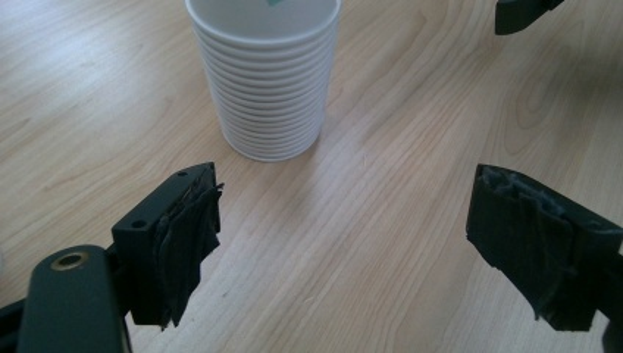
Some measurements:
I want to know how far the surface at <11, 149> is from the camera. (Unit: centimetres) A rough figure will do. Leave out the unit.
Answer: 21
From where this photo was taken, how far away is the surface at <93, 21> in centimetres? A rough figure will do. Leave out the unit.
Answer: 27
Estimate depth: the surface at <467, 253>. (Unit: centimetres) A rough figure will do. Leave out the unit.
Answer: 19
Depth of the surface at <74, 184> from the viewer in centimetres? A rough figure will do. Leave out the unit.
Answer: 20
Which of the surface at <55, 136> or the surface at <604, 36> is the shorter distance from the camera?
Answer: surface at <55, 136>
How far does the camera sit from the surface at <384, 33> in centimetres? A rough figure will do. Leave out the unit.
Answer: 29
